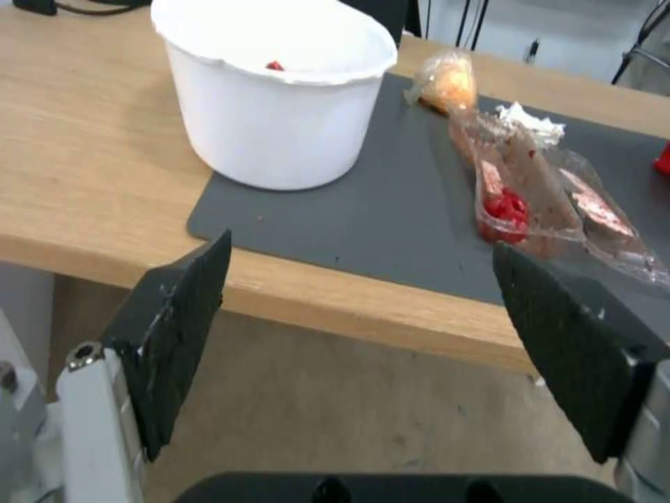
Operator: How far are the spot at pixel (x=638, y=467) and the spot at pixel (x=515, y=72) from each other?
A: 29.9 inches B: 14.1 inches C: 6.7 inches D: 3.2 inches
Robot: A
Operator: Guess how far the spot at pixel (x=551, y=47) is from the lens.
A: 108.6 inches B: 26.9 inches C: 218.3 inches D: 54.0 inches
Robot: A
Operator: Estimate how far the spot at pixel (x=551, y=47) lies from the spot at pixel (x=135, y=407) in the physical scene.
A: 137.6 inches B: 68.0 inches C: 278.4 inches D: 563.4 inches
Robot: A
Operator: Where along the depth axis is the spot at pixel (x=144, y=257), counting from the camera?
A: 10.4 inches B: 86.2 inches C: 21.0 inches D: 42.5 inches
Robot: A
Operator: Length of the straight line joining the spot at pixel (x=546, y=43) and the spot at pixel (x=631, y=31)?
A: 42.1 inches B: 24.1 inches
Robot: B
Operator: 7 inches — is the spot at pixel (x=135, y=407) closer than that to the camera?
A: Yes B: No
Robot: A
